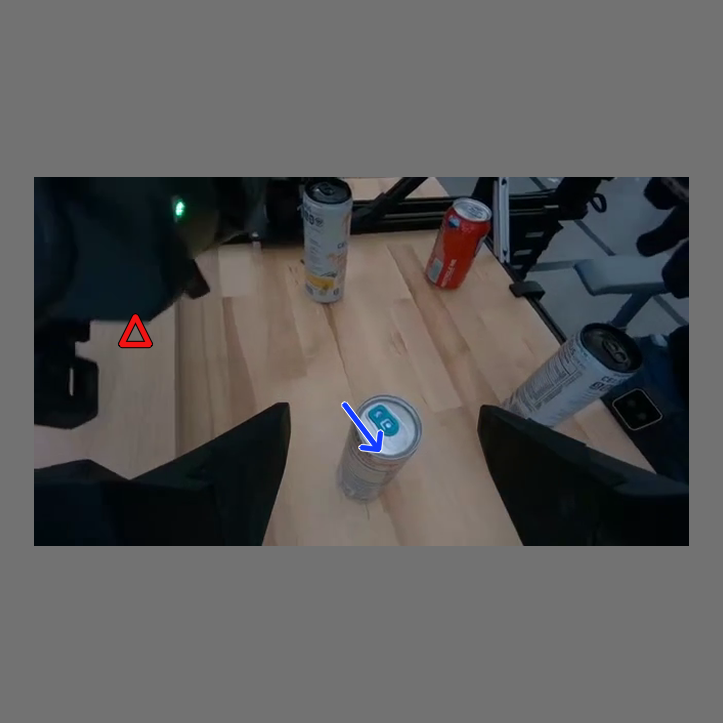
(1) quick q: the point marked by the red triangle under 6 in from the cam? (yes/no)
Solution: no
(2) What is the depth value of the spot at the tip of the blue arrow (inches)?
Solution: 9.2 in
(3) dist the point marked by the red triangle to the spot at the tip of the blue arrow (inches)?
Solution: 12.3 in
